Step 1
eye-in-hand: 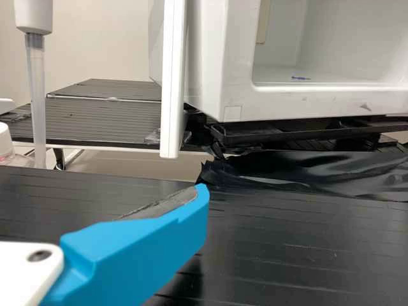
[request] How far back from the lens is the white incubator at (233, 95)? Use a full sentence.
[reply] The distance from the camera to the white incubator at (233, 95) comes out to 28.4 centimeters.
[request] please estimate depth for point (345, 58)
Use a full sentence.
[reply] In this image, the depth of point (345, 58) is roughly 48.9 centimeters.
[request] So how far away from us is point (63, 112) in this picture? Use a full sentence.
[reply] Point (63, 112) has a depth from the camera of 47.9 centimeters.
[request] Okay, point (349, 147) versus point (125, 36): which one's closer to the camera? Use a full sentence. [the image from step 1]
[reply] Looking at point (349, 147) and point (125, 36), what sits nearer the lens is point (349, 147).
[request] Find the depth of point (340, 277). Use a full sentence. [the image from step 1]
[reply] The camera sees point (340, 277) at a depth of 17.1 centimeters.
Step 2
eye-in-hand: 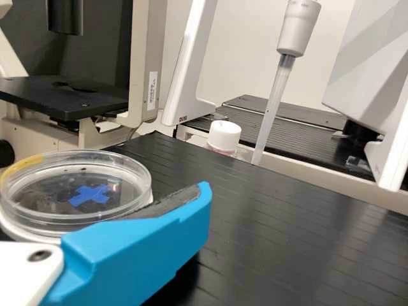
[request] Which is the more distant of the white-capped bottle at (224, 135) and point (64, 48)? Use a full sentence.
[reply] Of the white-capped bottle at (224, 135) and point (64, 48), the one sitting further away is point (64, 48).
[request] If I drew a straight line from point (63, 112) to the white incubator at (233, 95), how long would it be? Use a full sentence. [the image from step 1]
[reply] The vector from point (63, 112) to the white incubator at (233, 95) has a length of 32.7 centimeters.
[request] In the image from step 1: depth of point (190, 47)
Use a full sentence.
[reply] The estimated depth of point (190, 47) from the camera is 30.9 centimeters.
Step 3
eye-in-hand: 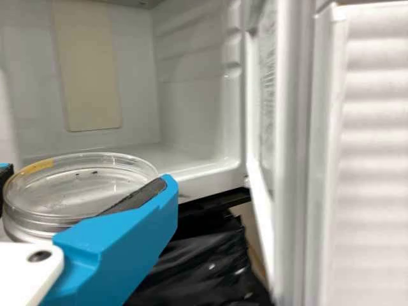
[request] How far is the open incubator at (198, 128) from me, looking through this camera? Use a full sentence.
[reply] Relative to the camera, the open incubator at (198, 128) sits at a depth of 48.4 centimeters.
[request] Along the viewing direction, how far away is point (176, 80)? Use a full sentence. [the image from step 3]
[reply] Looking through the camera, point (176, 80) is about 52.8 centimeters away.
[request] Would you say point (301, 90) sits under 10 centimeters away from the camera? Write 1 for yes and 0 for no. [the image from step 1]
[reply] 0
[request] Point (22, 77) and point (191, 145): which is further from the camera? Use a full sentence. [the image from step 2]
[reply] Of point (22, 77) and point (191, 145), the camera is farther from point (22, 77).
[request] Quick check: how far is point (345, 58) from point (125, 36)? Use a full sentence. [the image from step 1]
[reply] Point (345, 58) and point (125, 36) sit about 78.6 centimeters from each other.
